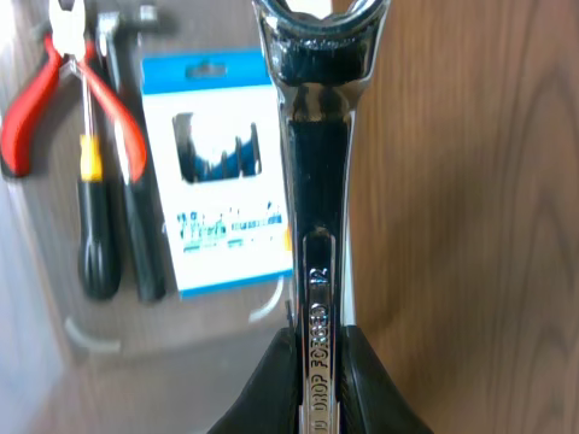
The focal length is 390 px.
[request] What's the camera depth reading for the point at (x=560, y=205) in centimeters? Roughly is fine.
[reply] 34
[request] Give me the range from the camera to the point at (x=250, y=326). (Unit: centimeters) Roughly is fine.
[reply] 30
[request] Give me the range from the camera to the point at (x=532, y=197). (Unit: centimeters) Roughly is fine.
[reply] 33
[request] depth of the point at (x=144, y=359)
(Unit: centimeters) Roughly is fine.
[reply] 29
